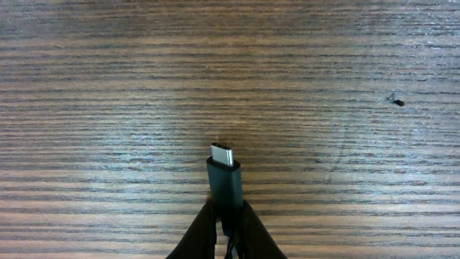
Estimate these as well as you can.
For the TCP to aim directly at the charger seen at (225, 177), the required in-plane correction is 1 millimetre left and 21 millimetres up.
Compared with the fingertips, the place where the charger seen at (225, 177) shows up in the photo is higher.
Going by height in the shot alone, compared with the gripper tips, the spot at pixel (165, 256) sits lower.
